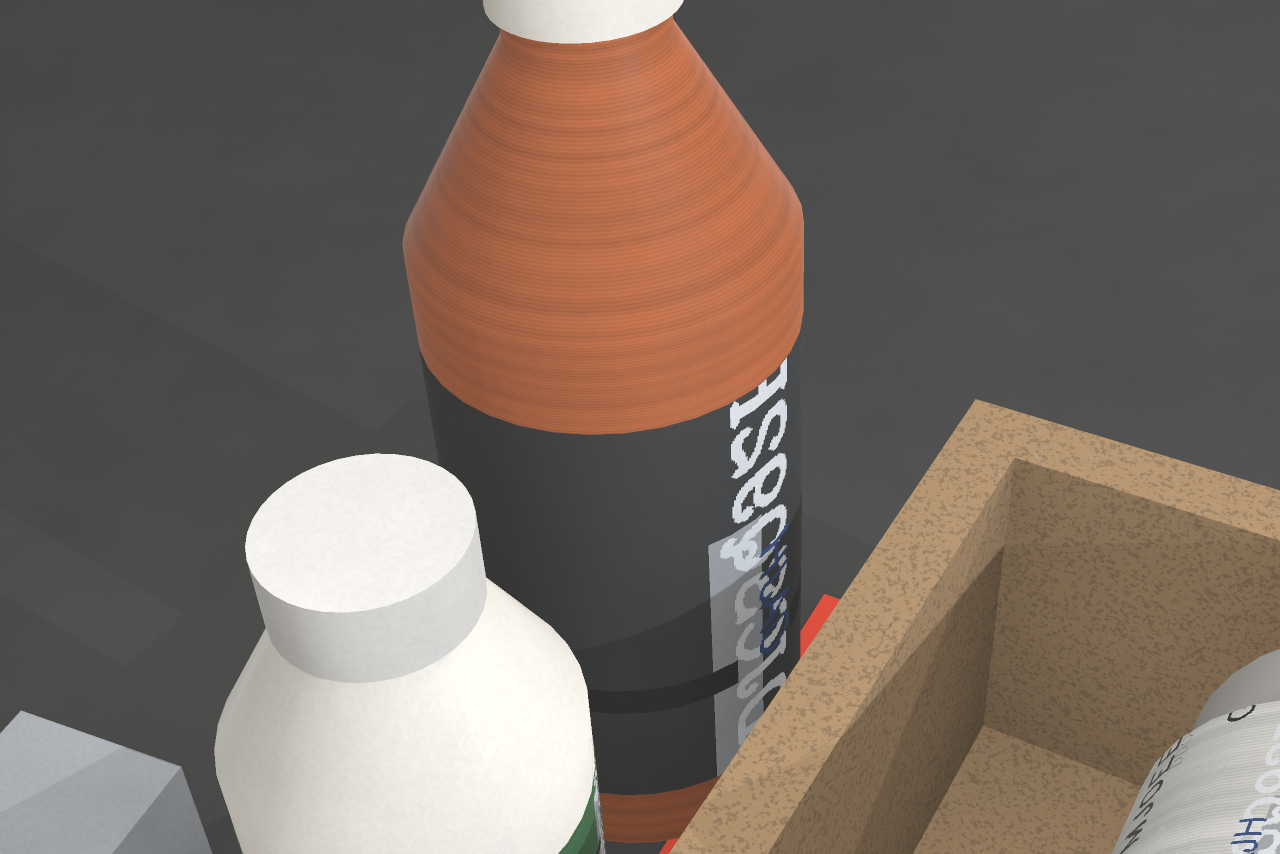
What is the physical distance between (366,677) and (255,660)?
25mm

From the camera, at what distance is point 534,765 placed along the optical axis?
0.23m

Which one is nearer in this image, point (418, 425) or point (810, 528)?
point (810, 528)

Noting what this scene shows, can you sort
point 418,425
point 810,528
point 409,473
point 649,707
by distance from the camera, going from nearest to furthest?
point 409,473 → point 649,707 → point 810,528 → point 418,425

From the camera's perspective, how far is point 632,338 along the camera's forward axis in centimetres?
25.0

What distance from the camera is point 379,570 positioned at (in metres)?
0.21

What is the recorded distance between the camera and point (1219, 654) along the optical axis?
0.30m

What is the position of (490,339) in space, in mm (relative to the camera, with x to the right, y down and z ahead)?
(-23, -13, 255)

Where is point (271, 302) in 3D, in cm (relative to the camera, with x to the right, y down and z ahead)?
(-10.4, -3.5, 47.7)

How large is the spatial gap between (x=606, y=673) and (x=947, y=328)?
0.627 feet

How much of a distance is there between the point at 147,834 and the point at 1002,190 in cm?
31.3

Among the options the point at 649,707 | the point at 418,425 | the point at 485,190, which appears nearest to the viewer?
the point at 485,190

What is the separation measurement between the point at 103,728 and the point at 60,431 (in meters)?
0.11

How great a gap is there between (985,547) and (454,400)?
9.7 centimetres

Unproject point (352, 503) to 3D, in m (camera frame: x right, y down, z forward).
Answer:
(-0.038, 0.010, 0.224)

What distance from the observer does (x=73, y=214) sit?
0.52 metres

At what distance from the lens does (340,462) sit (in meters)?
0.23

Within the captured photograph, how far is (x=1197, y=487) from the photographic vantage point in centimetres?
28.7

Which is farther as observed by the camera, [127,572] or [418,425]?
[418,425]

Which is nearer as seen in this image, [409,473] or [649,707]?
[409,473]

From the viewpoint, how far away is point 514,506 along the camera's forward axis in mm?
277

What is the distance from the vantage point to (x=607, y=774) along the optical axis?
0.32 meters

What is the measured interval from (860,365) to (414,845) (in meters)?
0.25
